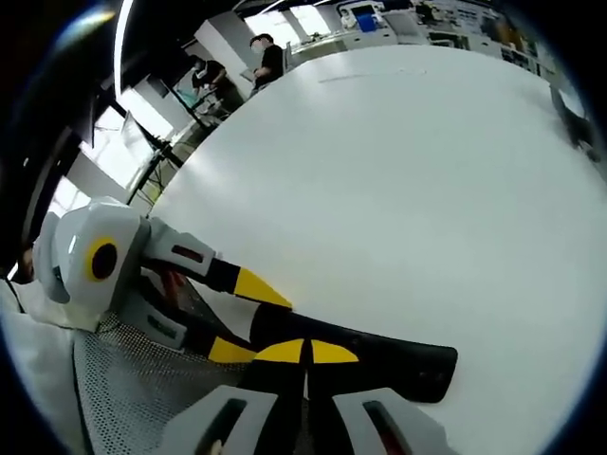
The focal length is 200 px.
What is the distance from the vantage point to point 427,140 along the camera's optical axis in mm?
179

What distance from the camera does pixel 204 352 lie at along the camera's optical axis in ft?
0.39

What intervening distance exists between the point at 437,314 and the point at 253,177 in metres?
0.30

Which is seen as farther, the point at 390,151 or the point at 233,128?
the point at 233,128

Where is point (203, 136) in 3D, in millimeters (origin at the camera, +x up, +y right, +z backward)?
(1069, -1004, -1585)

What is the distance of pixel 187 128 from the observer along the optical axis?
1543mm

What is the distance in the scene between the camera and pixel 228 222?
269 mm

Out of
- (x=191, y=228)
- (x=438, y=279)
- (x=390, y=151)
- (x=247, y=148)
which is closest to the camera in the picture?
(x=438, y=279)

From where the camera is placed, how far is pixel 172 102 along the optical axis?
1.96 m

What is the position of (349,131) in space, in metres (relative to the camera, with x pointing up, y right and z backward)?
(0.161, 0.064, -0.248)

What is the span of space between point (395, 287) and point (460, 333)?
0.06m

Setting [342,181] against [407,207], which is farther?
[342,181]

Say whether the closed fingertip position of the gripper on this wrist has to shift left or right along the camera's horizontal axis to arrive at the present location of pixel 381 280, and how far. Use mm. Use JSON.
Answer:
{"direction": "right", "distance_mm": 46}

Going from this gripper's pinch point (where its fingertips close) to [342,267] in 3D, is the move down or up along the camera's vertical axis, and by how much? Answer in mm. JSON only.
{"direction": "up", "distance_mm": 36}

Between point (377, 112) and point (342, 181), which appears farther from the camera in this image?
point (377, 112)

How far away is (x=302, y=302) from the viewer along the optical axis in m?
0.16

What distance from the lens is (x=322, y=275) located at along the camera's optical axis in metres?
0.17

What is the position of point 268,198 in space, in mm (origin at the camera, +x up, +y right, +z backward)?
(58, -46, -249)

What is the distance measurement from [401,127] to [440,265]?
191 millimetres

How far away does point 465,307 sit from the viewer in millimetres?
100

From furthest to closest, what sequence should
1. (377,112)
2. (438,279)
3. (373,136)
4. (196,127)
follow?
(196,127), (377,112), (373,136), (438,279)

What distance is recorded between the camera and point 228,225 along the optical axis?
0.872 feet

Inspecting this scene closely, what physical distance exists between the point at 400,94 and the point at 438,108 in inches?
3.46

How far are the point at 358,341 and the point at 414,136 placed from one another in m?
0.23

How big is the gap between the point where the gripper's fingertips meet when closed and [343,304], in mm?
27

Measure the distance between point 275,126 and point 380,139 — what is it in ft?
0.84

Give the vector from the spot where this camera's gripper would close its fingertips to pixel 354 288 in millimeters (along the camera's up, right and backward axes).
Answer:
(21, 27, -20)
